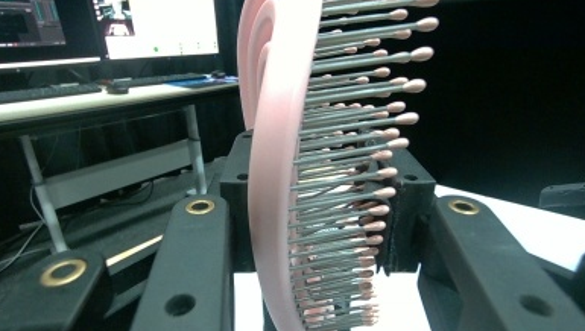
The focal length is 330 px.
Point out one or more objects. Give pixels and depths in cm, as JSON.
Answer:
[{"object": "keyboard", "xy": [38, 93], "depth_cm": 121.5}, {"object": "brush", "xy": [274, 175], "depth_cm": 7.0}]

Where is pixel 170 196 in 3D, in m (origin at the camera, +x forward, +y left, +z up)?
(2.080, 0.768, -0.197)

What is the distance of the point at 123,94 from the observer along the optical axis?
1.232 meters

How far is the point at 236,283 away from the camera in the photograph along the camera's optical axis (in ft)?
1.251

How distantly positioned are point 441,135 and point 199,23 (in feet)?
4.331

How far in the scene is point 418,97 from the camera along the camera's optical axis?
122.2 centimetres

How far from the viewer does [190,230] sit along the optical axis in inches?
2.71

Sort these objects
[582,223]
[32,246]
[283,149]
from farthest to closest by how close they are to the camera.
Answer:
[32,246] > [582,223] > [283,149]

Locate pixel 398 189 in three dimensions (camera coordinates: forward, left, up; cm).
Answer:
(8.4, -2.7, -0.6)

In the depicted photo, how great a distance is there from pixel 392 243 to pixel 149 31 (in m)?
1.760

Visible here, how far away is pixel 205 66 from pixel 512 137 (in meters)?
1.841

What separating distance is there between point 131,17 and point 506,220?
1.637 meters

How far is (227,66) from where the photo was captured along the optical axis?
7.910ft

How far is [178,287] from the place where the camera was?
54 mm

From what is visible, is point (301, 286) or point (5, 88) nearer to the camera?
point (301, 286)

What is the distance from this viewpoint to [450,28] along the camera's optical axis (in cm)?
111.0

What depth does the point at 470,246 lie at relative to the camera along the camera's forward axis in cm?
6.5

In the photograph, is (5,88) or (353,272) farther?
(5,88)
